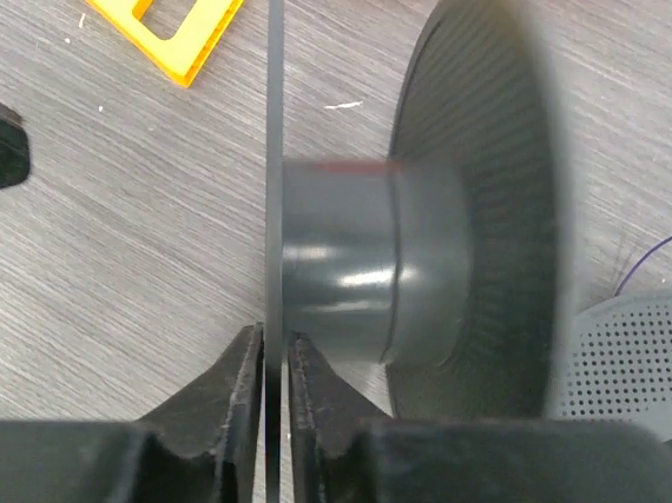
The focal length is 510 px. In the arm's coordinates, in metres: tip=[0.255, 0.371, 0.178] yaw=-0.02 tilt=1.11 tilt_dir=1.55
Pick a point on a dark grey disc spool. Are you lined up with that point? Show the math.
Dark grey disc spool: at (671, 370)
Spot straight below the gripper: (273, 342)
Offset right in the picture ≈ 0.193 m
Offset up in the picture ≈ 0.000 m
Picture right, in the arm's axes = (cos(yaw), sin(yaw)) = (cos(-0.02), sin(-0.02)) = (1.000, -0.020)
Picture up, in the arm's axes = (-sin(yaw), cos(yaw)) = (0.020, 1.000)
Move = offset right × picture right + offset up × picture up = 0.193 × (1.000, -0.020) + 0.000 × (0.020, 1.000) = (0.193, -0.004) m
New position = tip + move = (0.255, 0.371) + (0.193, -0.004) = (0.448, 0.367) m
Length of the move = √(0.193² + (-0.004)²) = 0.193 m
Lined up (within 0.02 m)? 0.193 ≥ 0.02, so no
